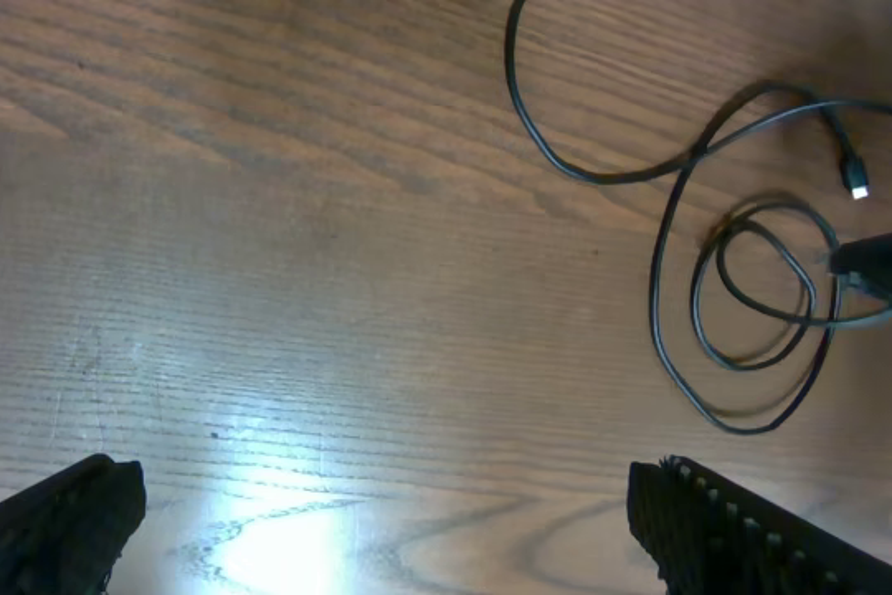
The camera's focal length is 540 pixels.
The forward distance from the fingertips along the gripper's pointing direction to the plug seen at (854, 172) is 285 millimetres.
With respect to the gripper tips, the lateral displacement of the plug seen at (854, 172) is 310 millimetres right.
